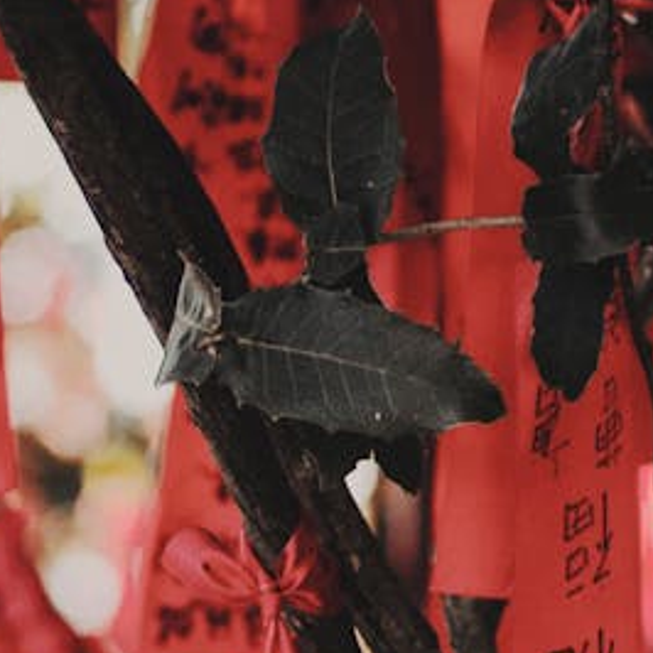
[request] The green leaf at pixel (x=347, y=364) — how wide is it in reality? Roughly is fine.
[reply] approximately 3 cm
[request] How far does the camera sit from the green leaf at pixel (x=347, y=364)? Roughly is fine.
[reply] approximately 102 cm
